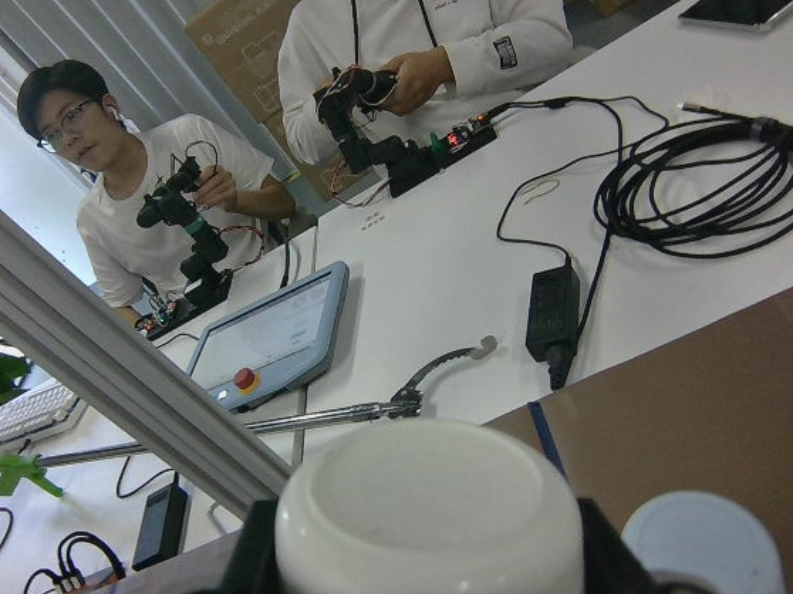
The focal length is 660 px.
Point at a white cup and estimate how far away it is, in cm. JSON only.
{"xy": [418, 526], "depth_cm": 11.4}
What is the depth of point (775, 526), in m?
0.39
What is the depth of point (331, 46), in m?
1.38
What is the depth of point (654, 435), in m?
0.47
